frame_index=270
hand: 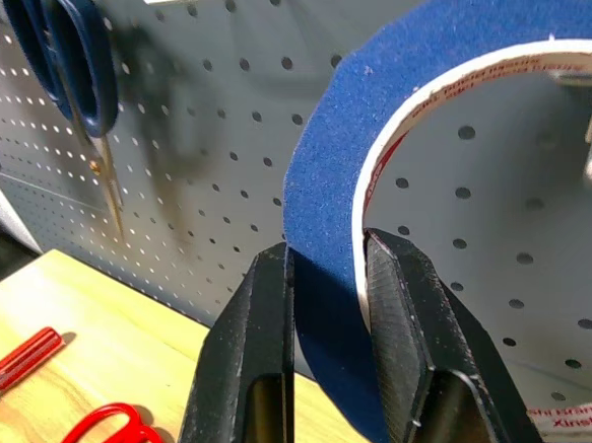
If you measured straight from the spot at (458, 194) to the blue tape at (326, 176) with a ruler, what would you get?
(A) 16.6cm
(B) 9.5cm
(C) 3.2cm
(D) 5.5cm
B
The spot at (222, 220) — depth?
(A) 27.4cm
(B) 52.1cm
A
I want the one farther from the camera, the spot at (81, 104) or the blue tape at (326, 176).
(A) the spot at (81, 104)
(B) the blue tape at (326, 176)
A
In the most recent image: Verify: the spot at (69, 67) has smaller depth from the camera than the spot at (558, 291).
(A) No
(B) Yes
A
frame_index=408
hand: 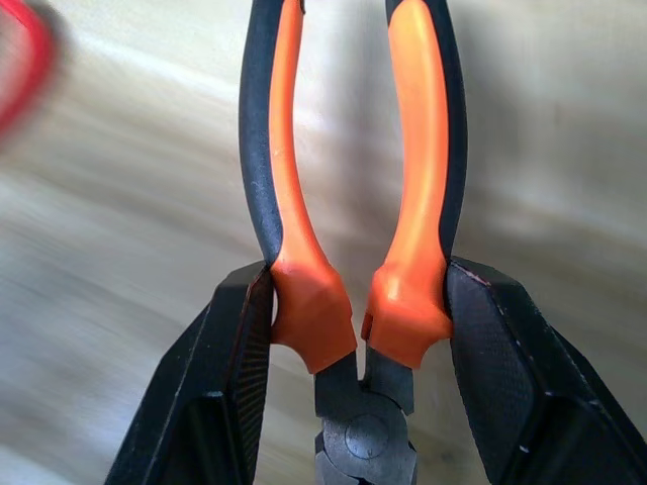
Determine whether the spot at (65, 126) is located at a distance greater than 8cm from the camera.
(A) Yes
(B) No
A
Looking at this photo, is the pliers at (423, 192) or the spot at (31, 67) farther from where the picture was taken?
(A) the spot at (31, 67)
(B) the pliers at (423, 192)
A
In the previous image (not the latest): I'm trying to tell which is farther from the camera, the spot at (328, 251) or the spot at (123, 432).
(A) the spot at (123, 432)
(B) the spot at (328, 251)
A
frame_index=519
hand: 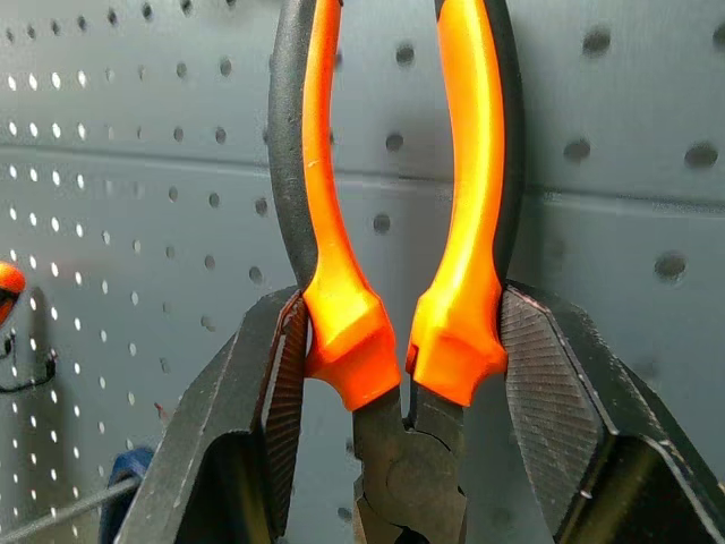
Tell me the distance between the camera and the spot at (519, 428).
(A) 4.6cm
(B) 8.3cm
B
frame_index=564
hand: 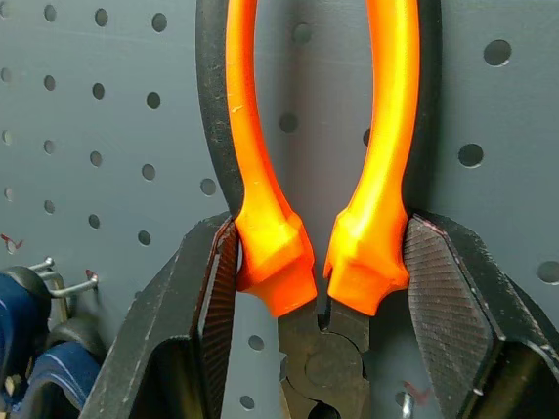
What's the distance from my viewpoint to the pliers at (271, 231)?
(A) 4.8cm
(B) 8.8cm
B
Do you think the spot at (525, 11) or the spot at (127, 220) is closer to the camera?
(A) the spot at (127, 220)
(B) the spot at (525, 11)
B
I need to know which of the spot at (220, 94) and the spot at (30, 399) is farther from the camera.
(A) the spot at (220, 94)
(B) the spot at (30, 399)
B
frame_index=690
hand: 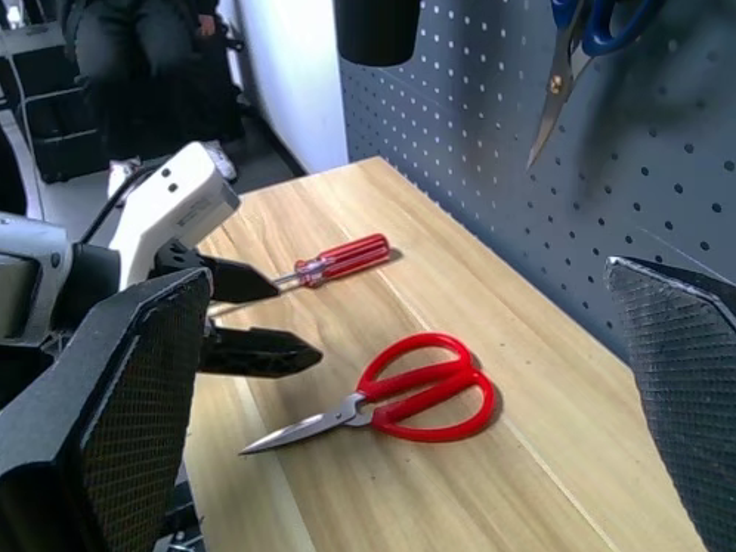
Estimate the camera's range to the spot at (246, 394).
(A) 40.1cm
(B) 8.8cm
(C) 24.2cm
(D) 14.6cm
A
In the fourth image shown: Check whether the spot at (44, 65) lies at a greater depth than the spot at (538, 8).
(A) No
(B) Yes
B
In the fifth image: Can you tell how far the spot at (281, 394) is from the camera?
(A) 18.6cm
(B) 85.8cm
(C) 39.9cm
C
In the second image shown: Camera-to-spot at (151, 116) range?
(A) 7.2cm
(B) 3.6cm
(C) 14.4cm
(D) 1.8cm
C
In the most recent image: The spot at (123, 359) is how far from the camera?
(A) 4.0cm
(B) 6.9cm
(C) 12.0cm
B
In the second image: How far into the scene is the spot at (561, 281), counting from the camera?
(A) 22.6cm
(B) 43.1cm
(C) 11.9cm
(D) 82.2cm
C
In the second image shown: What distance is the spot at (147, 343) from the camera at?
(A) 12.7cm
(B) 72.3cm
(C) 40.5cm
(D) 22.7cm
A
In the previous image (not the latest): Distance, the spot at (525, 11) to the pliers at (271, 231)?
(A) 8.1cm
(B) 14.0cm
A
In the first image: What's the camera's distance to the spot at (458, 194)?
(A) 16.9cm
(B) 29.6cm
A
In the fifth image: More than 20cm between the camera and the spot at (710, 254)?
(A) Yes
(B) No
A
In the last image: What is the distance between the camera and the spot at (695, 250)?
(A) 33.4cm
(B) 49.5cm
A
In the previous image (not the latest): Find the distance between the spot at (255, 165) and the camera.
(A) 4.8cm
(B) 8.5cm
B
